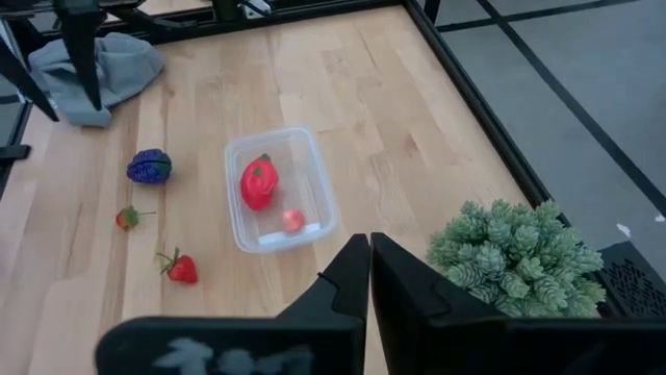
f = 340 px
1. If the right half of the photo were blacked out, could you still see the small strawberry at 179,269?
yes
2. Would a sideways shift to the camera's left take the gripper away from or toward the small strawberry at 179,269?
toward
